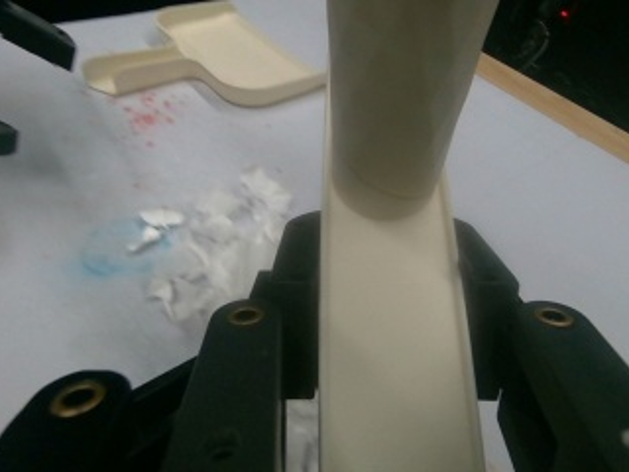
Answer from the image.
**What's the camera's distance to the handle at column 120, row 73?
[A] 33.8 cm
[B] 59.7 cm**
[A] 33.8 cm

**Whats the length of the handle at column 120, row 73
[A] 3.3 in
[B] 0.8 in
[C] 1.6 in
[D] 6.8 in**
[A] 3.3 in

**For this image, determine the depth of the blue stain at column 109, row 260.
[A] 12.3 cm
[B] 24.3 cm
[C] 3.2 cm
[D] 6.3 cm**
[B] 24.3 cm

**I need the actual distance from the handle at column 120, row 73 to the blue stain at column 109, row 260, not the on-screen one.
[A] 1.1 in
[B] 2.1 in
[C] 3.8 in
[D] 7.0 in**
[D] 7.0 in

